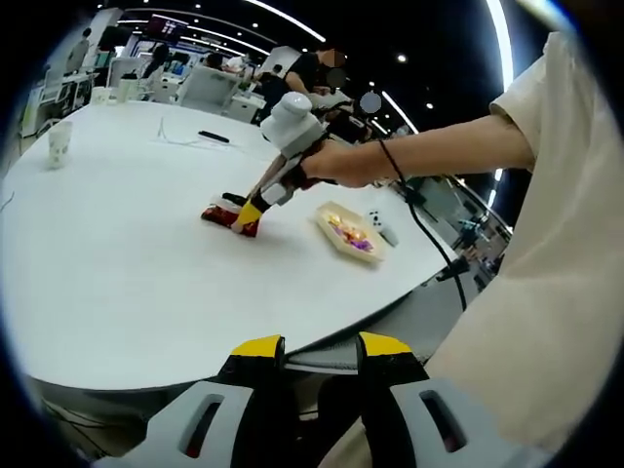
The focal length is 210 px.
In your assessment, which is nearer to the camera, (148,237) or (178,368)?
(178,368)

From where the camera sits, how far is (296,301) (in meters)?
0.280

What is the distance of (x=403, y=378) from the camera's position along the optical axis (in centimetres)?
6.2

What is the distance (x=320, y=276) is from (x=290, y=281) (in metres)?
0.065

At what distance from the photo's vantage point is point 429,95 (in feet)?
10.175

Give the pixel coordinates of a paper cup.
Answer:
(58,144)

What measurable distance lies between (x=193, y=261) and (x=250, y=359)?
0.204 meters

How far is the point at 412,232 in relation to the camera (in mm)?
1016

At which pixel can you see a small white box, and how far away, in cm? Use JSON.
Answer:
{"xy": [380, 224], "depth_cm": 64.9}

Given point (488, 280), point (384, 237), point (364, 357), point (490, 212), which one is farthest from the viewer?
point (490, 212)

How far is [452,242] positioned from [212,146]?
503.5cm

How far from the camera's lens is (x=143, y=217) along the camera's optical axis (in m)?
0.224

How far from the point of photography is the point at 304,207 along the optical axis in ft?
1.741

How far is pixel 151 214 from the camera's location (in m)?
0.237

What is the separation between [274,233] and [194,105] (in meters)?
1.977

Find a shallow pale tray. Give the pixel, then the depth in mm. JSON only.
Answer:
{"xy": [351, 234], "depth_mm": 492}

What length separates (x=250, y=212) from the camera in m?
0.295

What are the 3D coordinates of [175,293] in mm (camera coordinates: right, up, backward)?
(-158, -61, -185)

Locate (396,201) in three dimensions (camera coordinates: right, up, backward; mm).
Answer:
(636, 305, -1553)

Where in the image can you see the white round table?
[117,273]

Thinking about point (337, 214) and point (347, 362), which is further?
point (337, 214)
